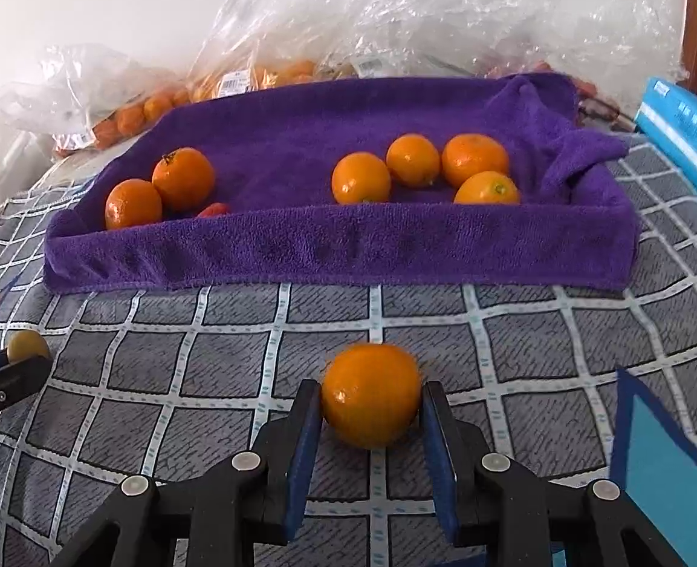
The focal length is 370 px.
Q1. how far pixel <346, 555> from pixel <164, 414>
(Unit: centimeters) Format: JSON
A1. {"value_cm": 9.1}

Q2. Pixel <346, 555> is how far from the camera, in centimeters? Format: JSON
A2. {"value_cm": 8.8}

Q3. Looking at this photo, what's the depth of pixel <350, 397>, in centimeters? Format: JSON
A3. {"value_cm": 10.1}

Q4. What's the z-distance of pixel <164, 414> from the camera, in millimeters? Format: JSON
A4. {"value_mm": 133}

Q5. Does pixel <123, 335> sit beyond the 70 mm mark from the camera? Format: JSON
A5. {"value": true}

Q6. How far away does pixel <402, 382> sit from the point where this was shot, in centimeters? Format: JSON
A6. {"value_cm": 10.3}

